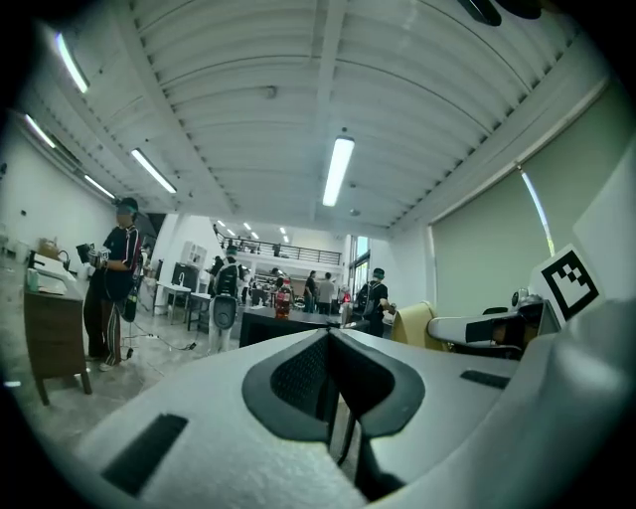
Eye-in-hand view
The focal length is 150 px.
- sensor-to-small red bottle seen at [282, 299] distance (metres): 0.62
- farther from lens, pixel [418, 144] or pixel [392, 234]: pixel [392, 234]
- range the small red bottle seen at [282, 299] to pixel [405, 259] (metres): 2.81
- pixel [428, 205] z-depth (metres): 2.14
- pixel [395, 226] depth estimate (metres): 3.18
